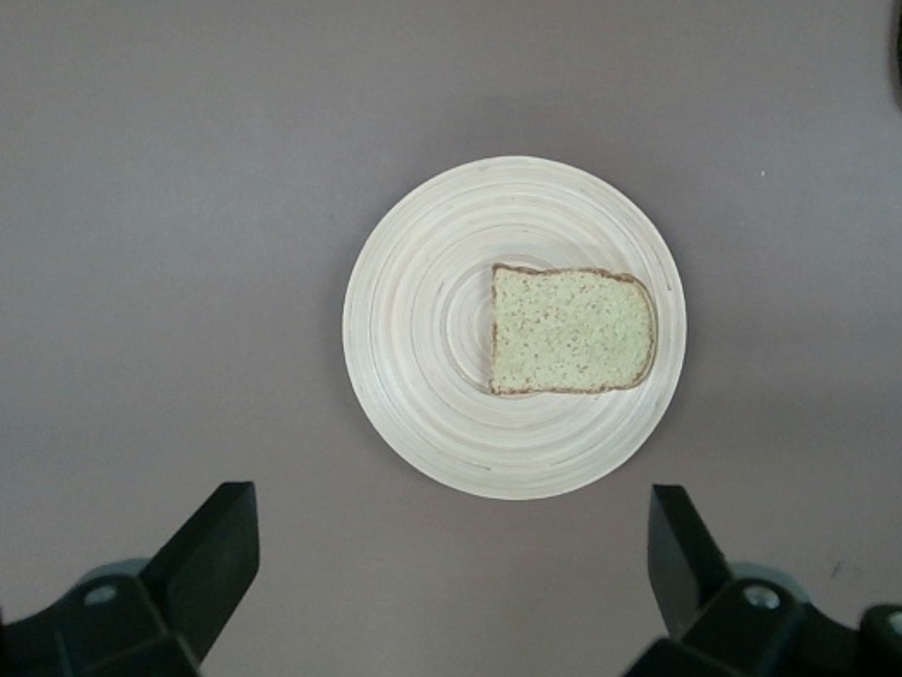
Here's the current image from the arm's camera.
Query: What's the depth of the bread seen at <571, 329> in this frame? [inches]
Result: Approximately 23.0 in.
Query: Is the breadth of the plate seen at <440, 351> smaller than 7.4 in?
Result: No.
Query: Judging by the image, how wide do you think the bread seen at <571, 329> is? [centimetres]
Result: Approximately 14.1 cm.
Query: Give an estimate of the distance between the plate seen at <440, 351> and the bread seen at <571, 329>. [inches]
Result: Approximately 4.8 in.
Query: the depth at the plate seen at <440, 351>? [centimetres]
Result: Approximately 61.2 cm.
